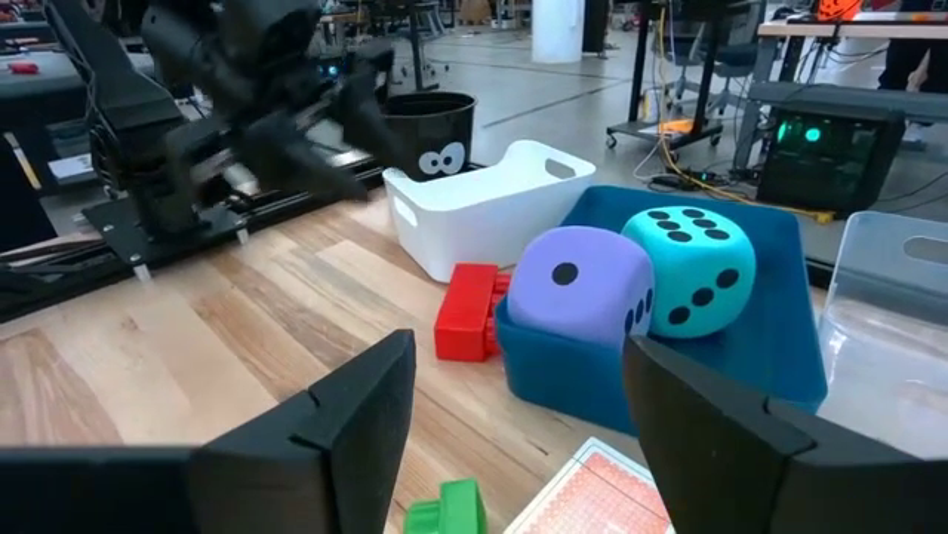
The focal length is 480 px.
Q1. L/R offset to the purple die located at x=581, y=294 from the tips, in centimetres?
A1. It's 5.4 cm to the right.

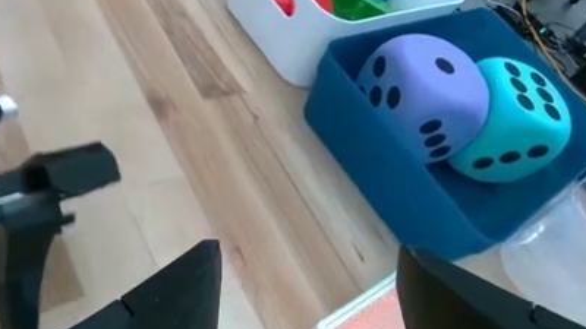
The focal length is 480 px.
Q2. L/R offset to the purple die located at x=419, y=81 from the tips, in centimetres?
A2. It's 9.9 cm to the right.

